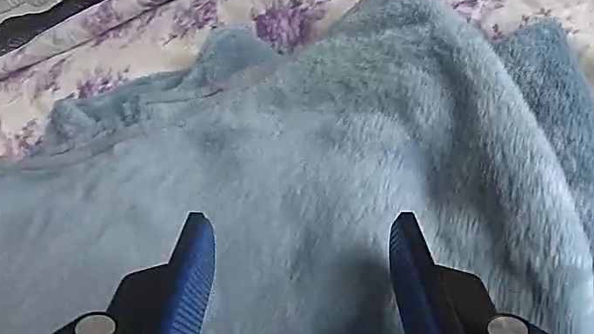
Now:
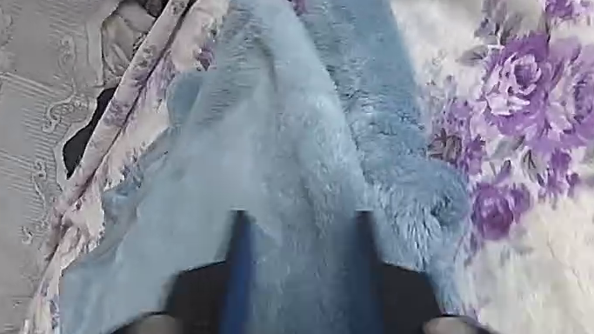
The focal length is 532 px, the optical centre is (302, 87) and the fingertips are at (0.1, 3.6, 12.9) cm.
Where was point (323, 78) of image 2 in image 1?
[546, 145]
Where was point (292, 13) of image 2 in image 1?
[491, 50]
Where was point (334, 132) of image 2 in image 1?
[569, 207]
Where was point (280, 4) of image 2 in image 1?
[471, 31]
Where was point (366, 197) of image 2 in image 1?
out of view
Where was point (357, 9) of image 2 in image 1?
[574, 85]
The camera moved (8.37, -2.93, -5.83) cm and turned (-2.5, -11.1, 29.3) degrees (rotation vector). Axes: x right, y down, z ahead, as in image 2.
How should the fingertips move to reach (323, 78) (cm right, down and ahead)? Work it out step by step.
In image 1: (546, 145)
Lens distortion: large, but it has little effect on this depth
Corrected for the turn = (546, 145) rotated by (2.5, 11.1, -29.3) degrees = (671, -42)
Shift in x = 671 - 323 = 348 px
Pixels from centre = 671 - 302 = 369 px
Depth = (focal length × move right - pixels from centre × move ahead) / shift = (532 × 8.37 - 369 × (-5.83)) / 348 = (4452.84 - (-2151.27)) / 348 = 6604.11 / 348 = 19.0 cm
Right of the camera = (x - centre x) × depth / focal length = (323 - 302) × 19.0 / 532 = 0.8 cm
Down from the camera = (y - centre y) × depth / focal length = (78 - 87) × 19.0 / 532 = -0.3 cm
From the fingertips = (right, down, depth) - fingertips = (0.8, -0.3, 19.0) - (0.1, 3.6, 12.9) = (0.7, -3.9, 6.1) cm
If I closed now, would that point be between the fingertips? no
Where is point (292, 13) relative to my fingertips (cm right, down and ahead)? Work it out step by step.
In image 1: (491, 50)
Lens distortion: small
Corrected for the turn = (491, 50) rotated by (2.5, 11.1, -29.3) degrees = (560, -101)
Shift in x = 560 - 292 = 268 px
Pixels from centre = 560 - 302 = 258 px
Depth = (focal length × move right - pixels from centre × move ahead) / shift = (532 × 8.37 - 258 × (-5.83)) / 268 = (4452.84 - (-1504.14)) / 268 = 5956.98 / 268 = 22.2 cm
Right of the camera = (x - centre x) × depth / focal length = (292 - 302) × 22.2 / 532 = -0.4 cm
Down from the camera = (y - centre y) × depth / focal length = (13 - 87) × 22.2 / 532 = -3.1 cm
From the fingertips = (right, down, depth) - fingertips = (-0.4, -3.1, 22.2) - (0.1, 3.6, 12.9) = (-0.5, -6.7, 9.3) cm
If I closed now, would that point be between the fingertips? no
